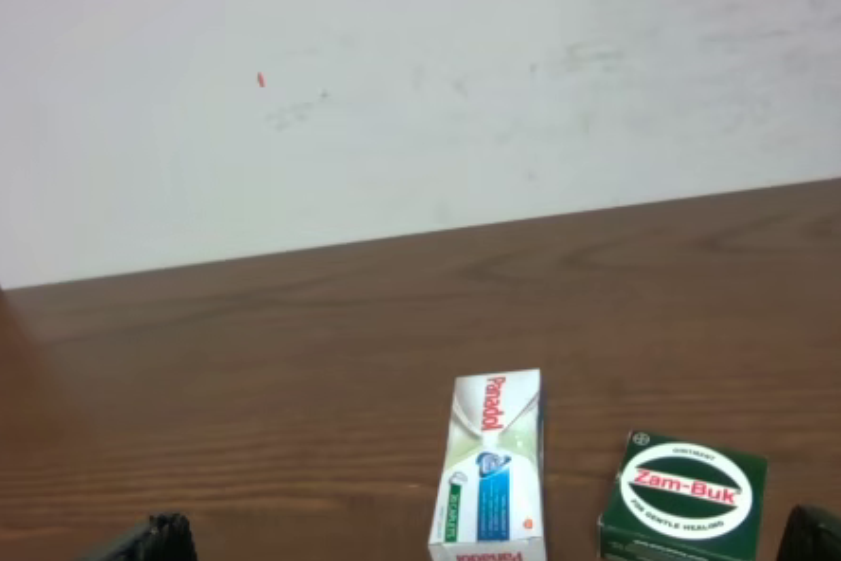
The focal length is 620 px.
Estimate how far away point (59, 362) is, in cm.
50.5
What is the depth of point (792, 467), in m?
0.304
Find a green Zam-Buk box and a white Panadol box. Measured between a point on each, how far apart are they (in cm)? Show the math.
Green Zam-Buk box: at (680, 518), depth ≈ 26.0 cm
White Panadol box: at (487, 529), depth ≈ 26.8 cm
Difference across the image ≈ 8.2 cm
Depth difference = 26.8 − 26.0 = 0.8 cm
Distance = √(difference across the image² + depth difference²) = √(8.2² + 0.8²) = 8.2 cm
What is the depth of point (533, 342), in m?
0.429
